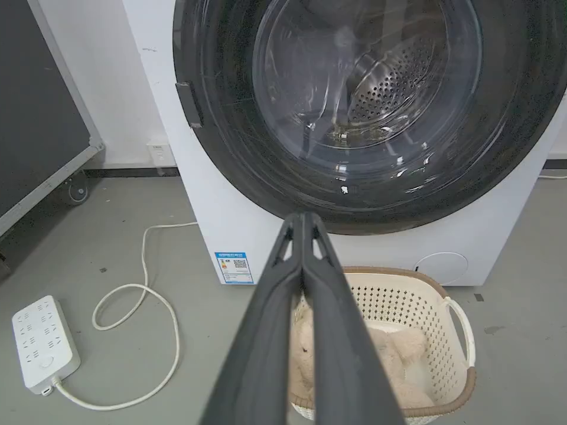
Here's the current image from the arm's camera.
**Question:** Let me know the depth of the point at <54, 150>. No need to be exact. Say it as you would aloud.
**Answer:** Ninety-nine centimetres.

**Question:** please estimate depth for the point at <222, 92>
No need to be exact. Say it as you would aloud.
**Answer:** Forty-one centimetres.

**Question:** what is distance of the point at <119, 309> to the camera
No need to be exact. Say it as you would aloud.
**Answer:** Seventy-five centimetres.

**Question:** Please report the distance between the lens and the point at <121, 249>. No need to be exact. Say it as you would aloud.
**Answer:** Ninety-two centimetres.

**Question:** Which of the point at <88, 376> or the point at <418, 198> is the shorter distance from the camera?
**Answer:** The point at <418, 198>.

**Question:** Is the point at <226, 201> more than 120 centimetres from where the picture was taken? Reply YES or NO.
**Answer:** NO.

